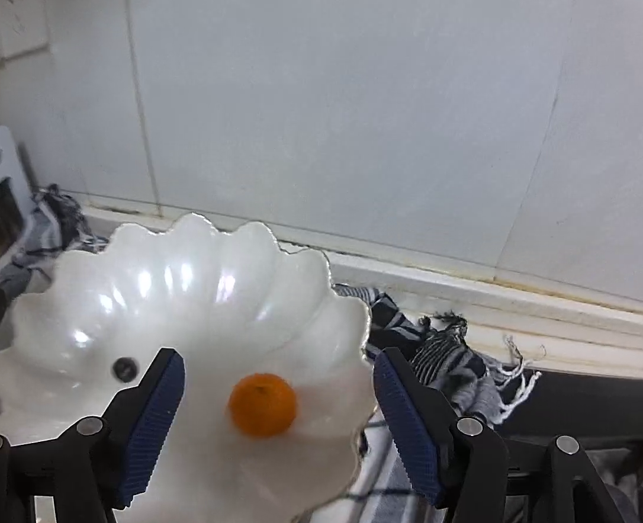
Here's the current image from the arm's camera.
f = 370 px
What's the straight distance from the spot at pixel [506, 323] over to the spot at pixel [420, 42] in cm? about 26.7 cm
Check if the spot at pixel [476, 282] is closer to camera than the spot at pixel [196, 372]. no
Depth to the spot at pixel [155, 159], please. I need it in cm. about 30.7 cm
What's the range from the camera to the spot at pixel [208, 199] in cm? about 32.7 cm
Who is nearer to the camera, the spot at pixel [116, 19] or the spot at pixel [506, 323]? the spot at pixel [116, 19]
What is the distance between the camera and the spot at pixel [420, 42] in cm? about 20.5 cm
How far would I have to move to get from the spot at pixel [155, 159] to the spot at pixel [208, 199] in a straight line in cm? about 6.5 cm
